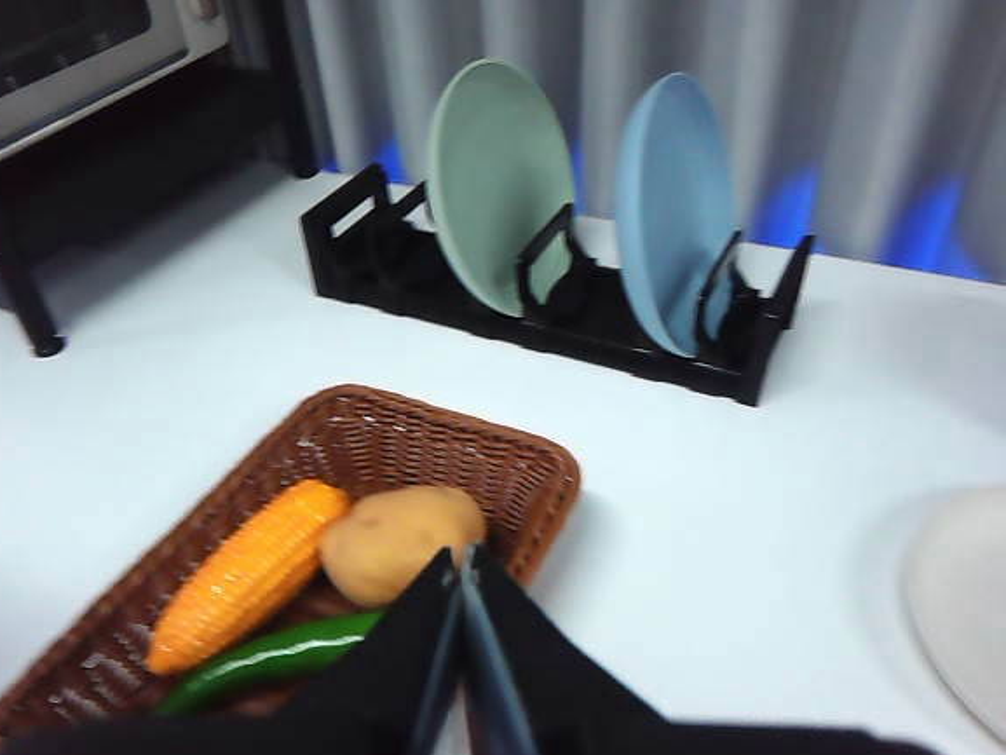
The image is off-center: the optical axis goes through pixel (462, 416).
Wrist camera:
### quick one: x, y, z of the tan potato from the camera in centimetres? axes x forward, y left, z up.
(40.7, 3.7, -6.0)

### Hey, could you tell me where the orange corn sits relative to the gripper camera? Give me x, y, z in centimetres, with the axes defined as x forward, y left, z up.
(41.6, 10.5, -7.9)

